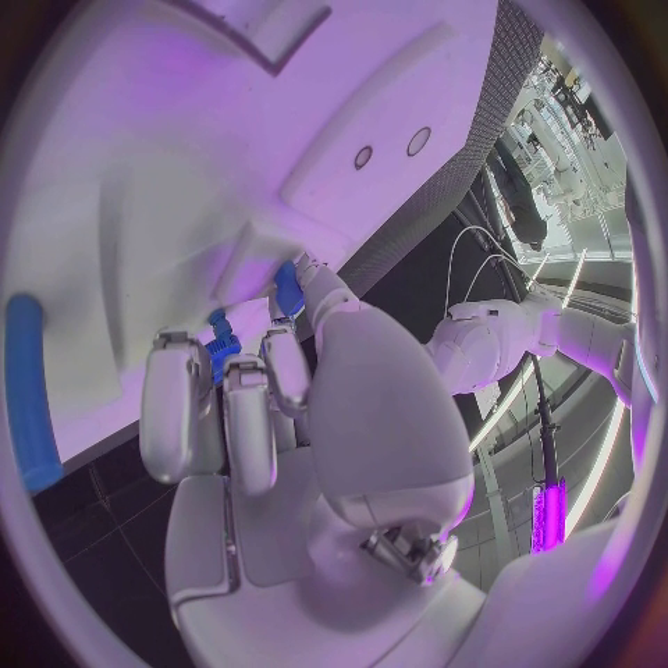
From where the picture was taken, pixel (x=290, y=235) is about 10.9 cm away.
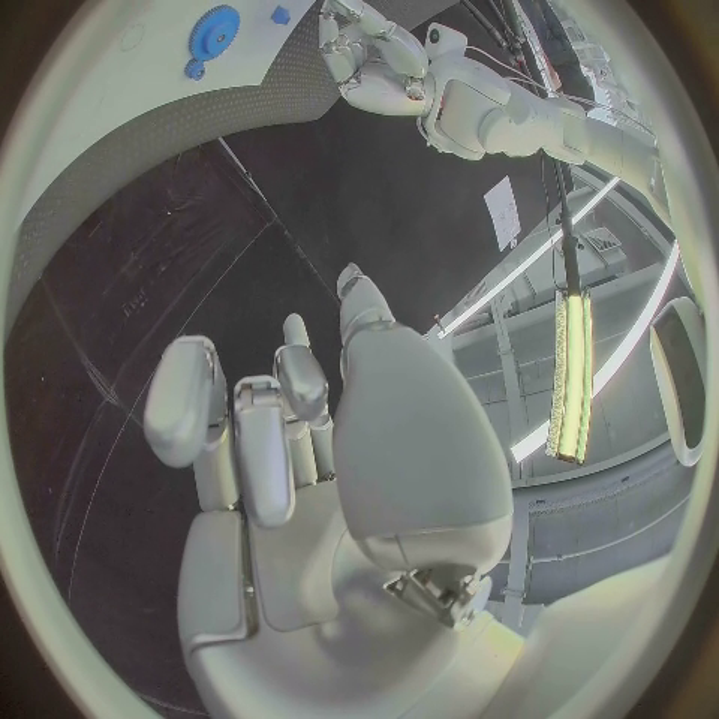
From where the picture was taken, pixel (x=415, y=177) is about 75.3 cm away.
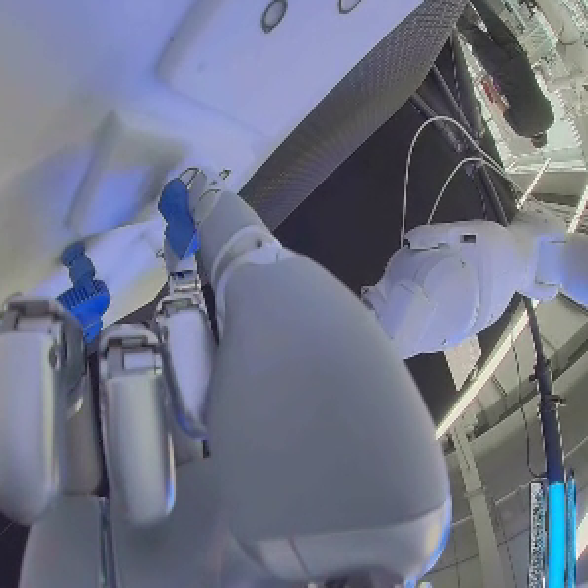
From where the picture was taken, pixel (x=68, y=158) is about 6.4 cm away.
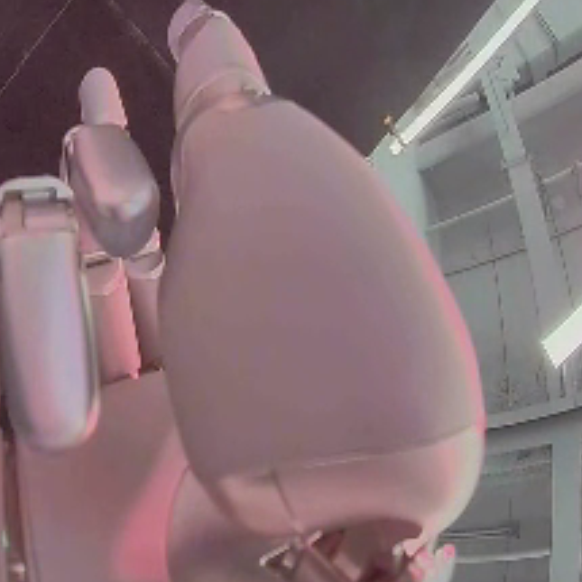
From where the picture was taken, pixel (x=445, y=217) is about 278.2 cm away.
